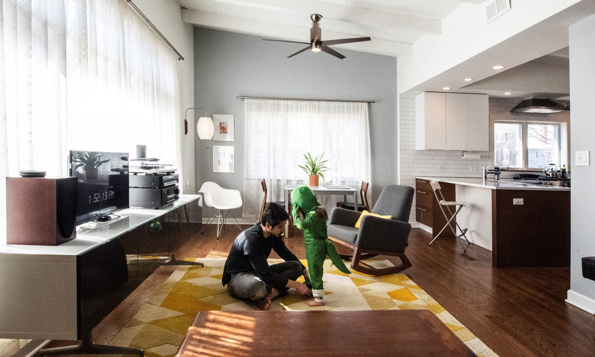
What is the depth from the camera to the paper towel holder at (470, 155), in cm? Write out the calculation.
Edges: (461, 155), (481, 155)
True size parallel to the image plane: about 35.3 cm
Apparent size = 481 - 461 = 20 px
Focal length: about 350 px
Depth = focal length * true size / apparent size = 350 * 35.3 / 20 = 617.7 cm
